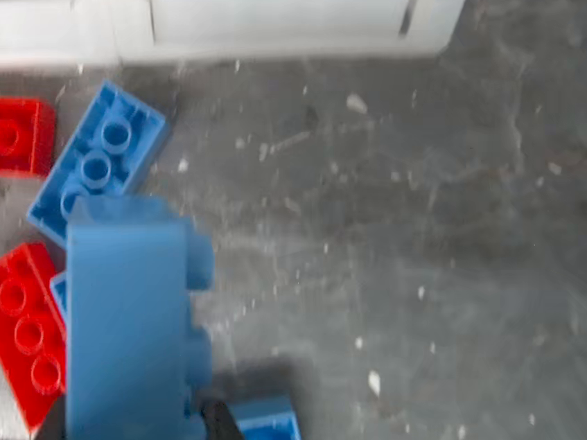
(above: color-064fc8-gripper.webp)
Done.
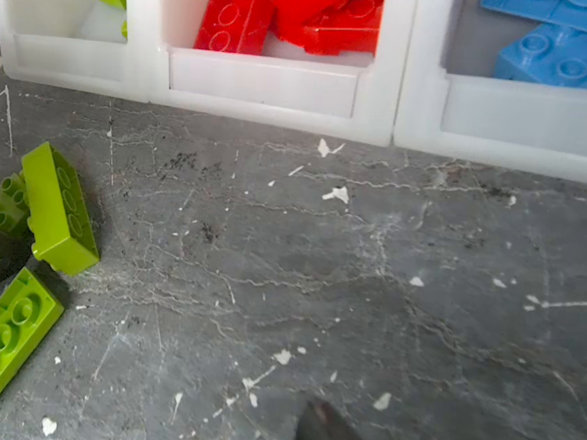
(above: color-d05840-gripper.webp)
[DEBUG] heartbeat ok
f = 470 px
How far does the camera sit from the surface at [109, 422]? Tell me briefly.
Maybe 206 millimeters.

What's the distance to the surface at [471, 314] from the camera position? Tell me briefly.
Roughly 210 millimeters.

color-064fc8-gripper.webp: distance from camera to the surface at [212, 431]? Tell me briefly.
85 millimeters.

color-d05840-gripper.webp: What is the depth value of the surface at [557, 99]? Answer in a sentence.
I'd estimate 187 millimeters.

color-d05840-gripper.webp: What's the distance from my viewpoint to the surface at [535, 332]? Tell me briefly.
206 millimeters or so.

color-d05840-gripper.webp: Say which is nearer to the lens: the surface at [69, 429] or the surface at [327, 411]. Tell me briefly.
The surface at [327, 411], I think.

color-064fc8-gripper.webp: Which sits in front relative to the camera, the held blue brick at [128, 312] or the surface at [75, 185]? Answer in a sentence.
It's the held blue brick at [128, 312].

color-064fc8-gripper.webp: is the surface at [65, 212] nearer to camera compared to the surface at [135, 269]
no

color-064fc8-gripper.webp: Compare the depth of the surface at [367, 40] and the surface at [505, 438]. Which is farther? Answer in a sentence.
It's the surface at [505, 438].

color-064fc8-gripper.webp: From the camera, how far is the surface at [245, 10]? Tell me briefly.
164 millimeters from the camera.

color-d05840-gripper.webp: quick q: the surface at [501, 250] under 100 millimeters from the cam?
no

